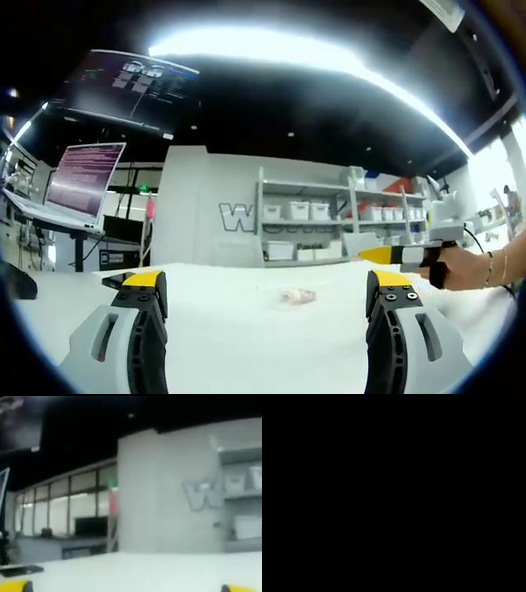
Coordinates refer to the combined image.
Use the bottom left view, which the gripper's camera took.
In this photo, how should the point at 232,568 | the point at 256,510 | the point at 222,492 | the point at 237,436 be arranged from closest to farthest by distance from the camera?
the point at 232,568 → the point at 222,492 → the point at 256,510 → the point at 237,436

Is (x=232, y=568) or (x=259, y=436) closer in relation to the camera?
(x=232, y=568)

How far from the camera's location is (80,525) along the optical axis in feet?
12.595

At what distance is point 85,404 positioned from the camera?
2414 mm

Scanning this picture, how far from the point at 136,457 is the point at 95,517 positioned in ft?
5.122

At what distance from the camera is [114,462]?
13.325 feet

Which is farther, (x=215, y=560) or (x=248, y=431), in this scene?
(x=248, y=431)

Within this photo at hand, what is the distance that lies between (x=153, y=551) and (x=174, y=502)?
32.11 inches

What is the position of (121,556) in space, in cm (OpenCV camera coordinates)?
(-5.6, 36.3, 98.0)

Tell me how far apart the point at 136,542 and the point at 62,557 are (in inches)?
46.80

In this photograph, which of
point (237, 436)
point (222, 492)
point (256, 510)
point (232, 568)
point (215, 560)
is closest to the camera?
point (232, 568)

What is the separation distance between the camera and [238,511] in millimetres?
2214

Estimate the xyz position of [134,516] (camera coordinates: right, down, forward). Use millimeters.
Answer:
(55, 368, 2835)

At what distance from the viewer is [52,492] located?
15.310ft

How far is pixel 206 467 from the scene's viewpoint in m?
2.597

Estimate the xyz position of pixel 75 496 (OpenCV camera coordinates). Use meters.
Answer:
(-1.424, 0.066, 4.386)

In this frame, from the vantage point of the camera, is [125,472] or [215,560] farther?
[125,472]

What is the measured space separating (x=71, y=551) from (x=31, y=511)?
334.1cm

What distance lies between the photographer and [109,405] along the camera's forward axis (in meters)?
2.454

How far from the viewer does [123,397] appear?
2276 mm

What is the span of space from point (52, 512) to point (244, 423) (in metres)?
4.904

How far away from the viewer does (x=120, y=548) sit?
9.265 feet

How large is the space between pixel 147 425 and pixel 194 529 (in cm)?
188.1
